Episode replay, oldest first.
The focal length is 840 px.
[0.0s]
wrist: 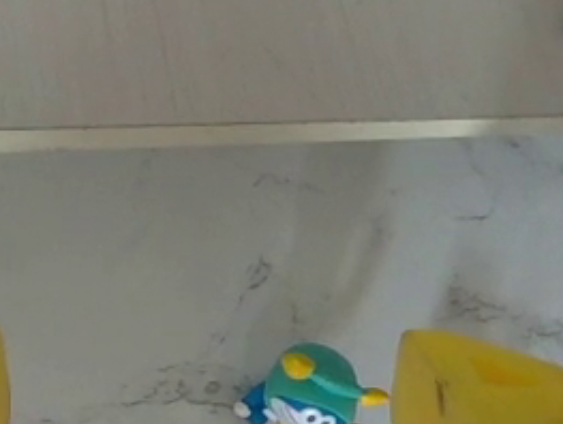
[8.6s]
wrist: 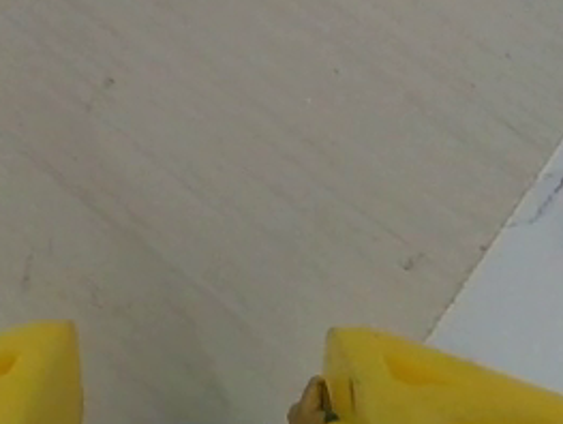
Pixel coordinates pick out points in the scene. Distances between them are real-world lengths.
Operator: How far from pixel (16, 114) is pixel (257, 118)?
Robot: Between pixel (257, 118) and pixel (16, 114), the distance is 33 mm.
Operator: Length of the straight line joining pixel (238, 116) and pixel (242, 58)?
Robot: Straight-line distance, pixel (238, 116) to pixel (242, 58): 8 mm.
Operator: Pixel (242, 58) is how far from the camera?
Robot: From the viewpoint of this photo, pixel (242, 58) is 114 mm away.
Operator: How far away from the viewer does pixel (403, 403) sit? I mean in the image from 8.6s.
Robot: Pixel (403, 403) lies at roughly 77 mm from the camera.
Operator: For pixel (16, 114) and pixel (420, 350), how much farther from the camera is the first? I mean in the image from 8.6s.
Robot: Measured from the camera, pixel (16, 114) sits behind pixel (420, 350) by 23 mm.
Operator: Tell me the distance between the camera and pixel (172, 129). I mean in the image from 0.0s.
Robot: Pixel (172, 129) appears at a camera distance of 240 mm.
